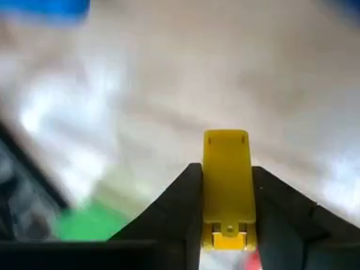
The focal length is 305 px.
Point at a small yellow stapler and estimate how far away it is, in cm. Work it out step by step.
Pixel: (228, 179)
Endpoints: (228, 129), (228, 249)
Apparent span = 249 - 129 = 120 px
True span ≈ 3.8 cm
Depth = focal length × true span / apparent span = 305 × 3.8 / 120 = 9.7 cm
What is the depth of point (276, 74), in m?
0.104
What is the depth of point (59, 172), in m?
0.407
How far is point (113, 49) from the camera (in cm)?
14.9
